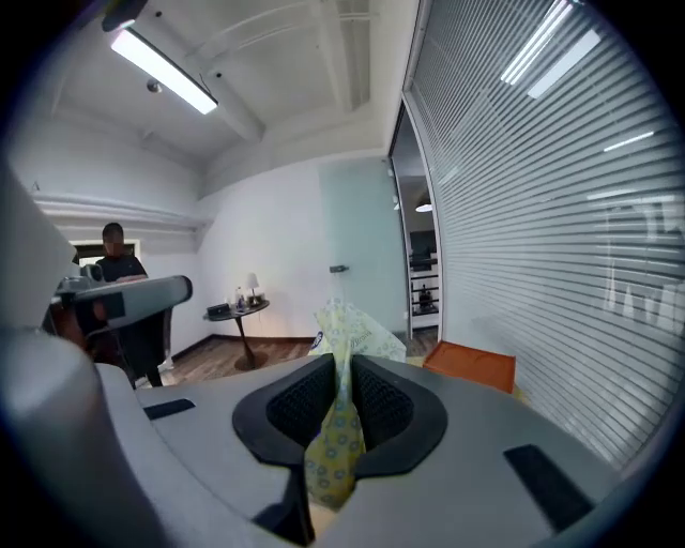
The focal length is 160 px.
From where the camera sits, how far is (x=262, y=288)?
208.4cm

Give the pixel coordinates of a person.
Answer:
[115, 262]

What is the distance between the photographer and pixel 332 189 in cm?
181.2

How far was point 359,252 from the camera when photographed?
1858mm

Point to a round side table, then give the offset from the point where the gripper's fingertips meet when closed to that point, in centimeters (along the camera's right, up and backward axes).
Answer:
[237, 311], offset (-112.1, -35.5, -139.3)

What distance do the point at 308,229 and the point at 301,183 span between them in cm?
61.5

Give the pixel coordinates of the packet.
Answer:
(346, 335)

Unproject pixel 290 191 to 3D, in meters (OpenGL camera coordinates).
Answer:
(-0.685, 1.056, -1.883)

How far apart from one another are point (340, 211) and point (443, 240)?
128.2 cm

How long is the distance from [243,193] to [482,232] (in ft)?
8.733

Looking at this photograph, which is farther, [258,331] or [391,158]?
[258,331]

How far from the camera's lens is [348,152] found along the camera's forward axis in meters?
1.745

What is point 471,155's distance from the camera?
475mm

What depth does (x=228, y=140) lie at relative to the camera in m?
1.841

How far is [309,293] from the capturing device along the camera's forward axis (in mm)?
2004

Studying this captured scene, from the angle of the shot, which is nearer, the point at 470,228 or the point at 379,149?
the point at 470,228

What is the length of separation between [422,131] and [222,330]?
142.37 inches

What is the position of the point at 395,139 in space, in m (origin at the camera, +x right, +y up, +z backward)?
(0.541, 1.410, -1.372)

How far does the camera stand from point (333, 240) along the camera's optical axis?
1879 mm

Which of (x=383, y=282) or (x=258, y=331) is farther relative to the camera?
(x=258, y=331)
